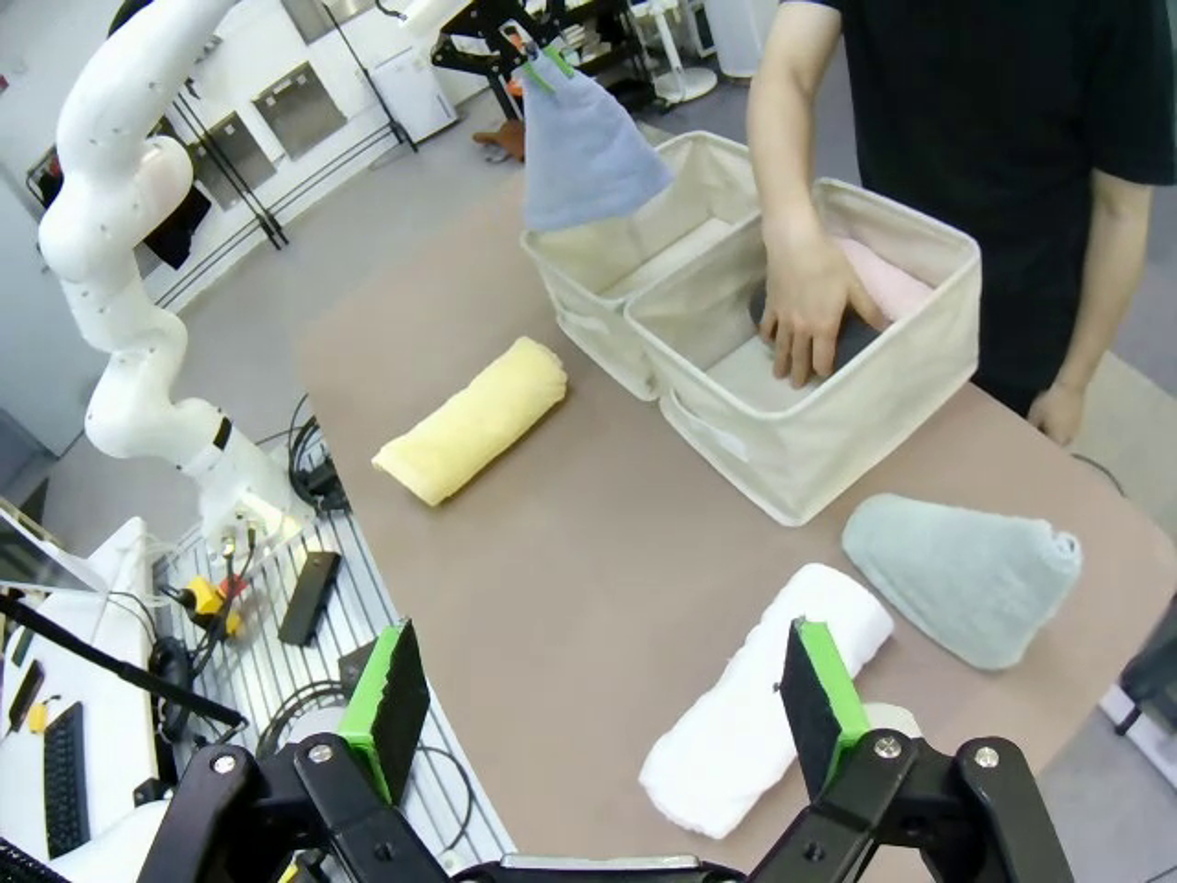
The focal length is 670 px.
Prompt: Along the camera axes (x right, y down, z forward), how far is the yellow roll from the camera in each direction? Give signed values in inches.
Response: -5.6, -0.6, 27.7

